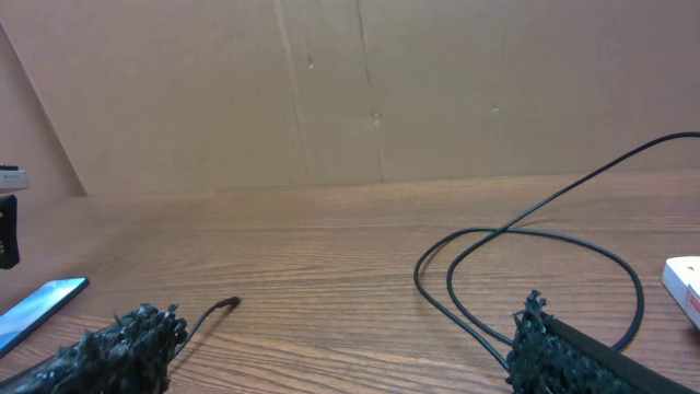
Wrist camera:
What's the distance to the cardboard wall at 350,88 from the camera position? 23.8 inches
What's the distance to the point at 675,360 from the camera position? 10.2 inches
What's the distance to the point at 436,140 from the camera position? 23.6 inches
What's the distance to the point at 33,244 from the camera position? 27.7 inches
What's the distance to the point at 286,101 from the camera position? 25.6 inches
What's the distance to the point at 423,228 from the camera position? 19.3 inches
